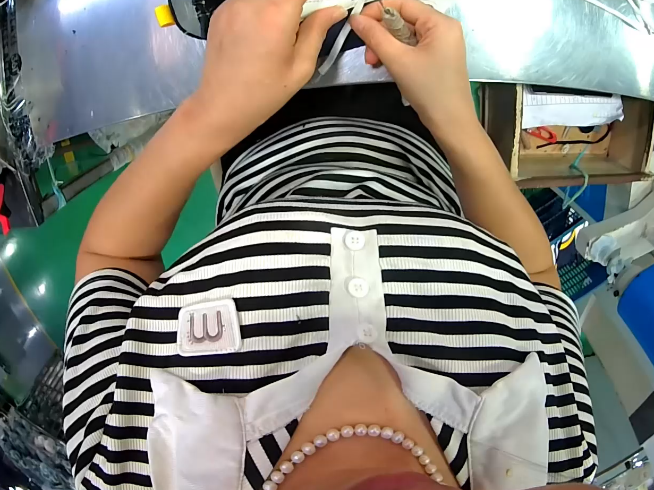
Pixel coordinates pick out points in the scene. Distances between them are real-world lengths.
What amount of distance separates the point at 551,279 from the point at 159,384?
34.6cm

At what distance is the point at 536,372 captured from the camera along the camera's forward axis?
0.149m

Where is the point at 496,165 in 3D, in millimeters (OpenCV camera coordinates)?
(140, -62, 237)

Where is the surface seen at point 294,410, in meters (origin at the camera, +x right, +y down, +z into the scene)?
(-0.017, 0.087, 0.155)

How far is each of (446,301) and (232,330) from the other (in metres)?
0.120

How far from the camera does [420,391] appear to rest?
15.8 cm

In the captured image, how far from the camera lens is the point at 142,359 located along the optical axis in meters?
0.167

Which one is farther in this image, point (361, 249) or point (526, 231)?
point (526, 231)

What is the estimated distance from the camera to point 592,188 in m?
0.583

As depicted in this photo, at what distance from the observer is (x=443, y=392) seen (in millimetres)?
153

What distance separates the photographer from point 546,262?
0.279m

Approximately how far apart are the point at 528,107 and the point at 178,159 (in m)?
0.442

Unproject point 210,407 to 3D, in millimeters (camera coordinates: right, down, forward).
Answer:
(-57, 83, 141)

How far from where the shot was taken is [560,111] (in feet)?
1.171

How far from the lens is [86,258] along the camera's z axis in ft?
0.843

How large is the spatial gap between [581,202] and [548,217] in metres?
0.415

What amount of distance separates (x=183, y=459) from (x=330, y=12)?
0.292m

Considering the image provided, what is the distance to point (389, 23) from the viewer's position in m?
0.193

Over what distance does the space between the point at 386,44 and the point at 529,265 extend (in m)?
0.236
